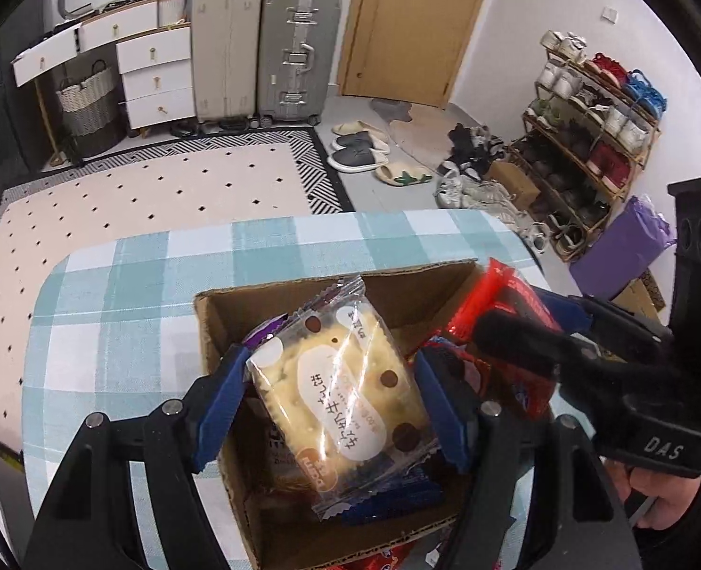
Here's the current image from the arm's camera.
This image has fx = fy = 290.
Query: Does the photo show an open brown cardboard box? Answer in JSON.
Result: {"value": true}
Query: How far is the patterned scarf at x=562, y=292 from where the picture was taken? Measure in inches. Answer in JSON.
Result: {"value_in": null}
